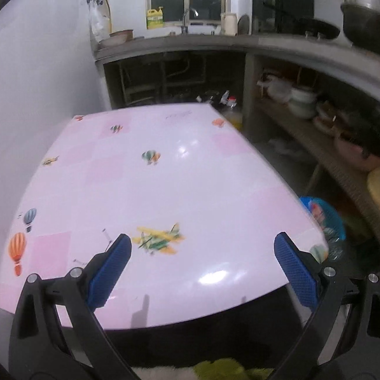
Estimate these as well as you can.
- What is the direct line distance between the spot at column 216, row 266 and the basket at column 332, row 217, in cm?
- 59.1 cm
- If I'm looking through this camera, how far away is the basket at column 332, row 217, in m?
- 0.512 m
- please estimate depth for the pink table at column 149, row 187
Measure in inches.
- 11.9 in
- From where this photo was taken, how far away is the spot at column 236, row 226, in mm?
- 236 mm
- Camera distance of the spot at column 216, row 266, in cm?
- 19.9 cm
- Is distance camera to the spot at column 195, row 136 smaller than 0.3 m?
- no
